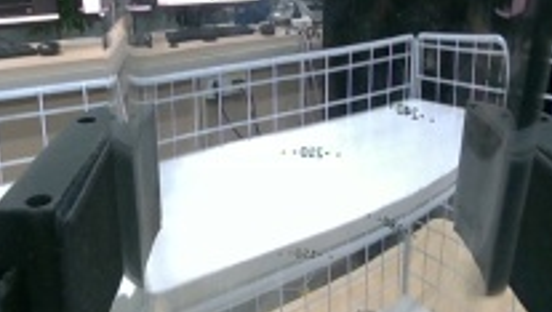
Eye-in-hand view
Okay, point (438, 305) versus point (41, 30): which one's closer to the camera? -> point (438, 305)
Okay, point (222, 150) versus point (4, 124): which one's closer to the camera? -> point (222, 150)
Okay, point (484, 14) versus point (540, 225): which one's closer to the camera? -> point (484, 14)
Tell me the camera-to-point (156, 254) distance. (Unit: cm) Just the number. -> 8.2
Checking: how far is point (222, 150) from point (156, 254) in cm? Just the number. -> 1.9
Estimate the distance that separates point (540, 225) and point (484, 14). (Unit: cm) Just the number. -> 3.9
